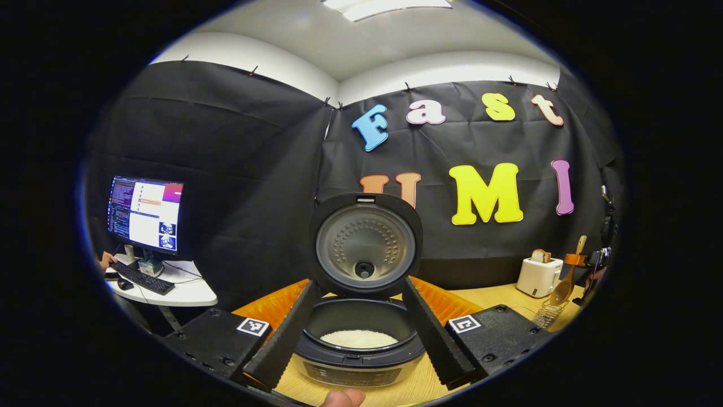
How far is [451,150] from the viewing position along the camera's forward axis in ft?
2.385

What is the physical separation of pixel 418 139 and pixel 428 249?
617mm

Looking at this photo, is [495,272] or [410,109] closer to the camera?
[495,272]

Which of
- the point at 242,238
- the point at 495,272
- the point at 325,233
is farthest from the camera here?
the point at 242,238

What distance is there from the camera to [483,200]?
0.622 meters

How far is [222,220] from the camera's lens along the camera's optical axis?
0.647 m

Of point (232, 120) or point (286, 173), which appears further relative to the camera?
point (286, 173)

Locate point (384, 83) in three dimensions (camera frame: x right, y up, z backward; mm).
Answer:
(245, 1379, -1391)

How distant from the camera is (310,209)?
3.392 feet

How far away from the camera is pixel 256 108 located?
0.707m

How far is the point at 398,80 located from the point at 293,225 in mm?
1715

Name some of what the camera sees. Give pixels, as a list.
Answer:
- rice cooker (361, 345)

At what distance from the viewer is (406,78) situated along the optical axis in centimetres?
127.5

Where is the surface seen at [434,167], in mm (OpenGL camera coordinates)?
(350, 199, -772)

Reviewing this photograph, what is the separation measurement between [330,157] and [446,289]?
104.9 centimetres

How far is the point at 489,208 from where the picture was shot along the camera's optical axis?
1.986 ft

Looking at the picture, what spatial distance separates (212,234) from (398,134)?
1.108 metres

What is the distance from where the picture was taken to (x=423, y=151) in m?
0.817
